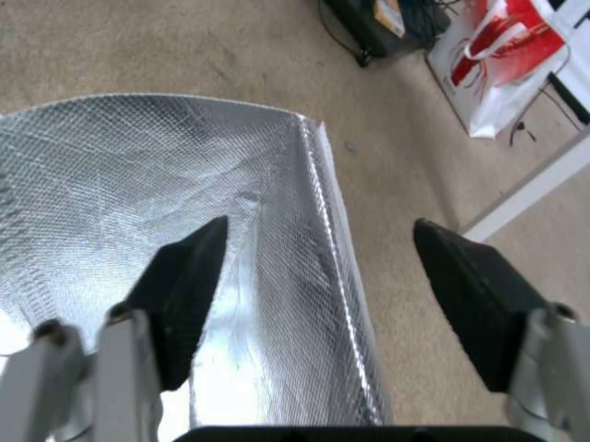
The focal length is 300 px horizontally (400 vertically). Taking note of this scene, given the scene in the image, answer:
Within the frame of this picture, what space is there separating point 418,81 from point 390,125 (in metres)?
0.322

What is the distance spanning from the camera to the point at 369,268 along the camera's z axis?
19.75 inches

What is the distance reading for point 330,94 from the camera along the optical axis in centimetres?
70.8

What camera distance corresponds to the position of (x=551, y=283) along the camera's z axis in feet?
2.626

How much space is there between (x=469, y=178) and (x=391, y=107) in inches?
11.01

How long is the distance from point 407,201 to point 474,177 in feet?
1.192

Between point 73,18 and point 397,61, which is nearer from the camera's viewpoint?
point 73,18

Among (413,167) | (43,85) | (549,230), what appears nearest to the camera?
(43,85)

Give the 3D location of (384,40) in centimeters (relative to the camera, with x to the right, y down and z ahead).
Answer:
(23.7, -36.8, 80.5)

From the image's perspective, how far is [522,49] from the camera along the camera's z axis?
2.787 feet

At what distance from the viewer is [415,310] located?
50.8 cm

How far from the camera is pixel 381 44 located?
79.4 cm

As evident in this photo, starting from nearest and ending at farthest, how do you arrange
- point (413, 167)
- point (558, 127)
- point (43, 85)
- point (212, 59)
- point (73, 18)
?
point (43, 85) < point (73, 18) < point (212, 59) < point (413, 167) < point (558, 127)

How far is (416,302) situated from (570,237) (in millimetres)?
877

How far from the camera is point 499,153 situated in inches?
41.79

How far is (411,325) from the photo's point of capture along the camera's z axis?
19.15 inches

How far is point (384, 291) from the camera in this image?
1.619 ft

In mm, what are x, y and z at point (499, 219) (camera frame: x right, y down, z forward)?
(391, -4, 574)

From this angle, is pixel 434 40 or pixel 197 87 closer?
pixel 197 87

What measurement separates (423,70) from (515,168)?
0.431 metres

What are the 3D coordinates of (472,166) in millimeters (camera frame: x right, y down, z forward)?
(538, -128, 910)

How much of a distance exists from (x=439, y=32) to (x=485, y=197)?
536 mm
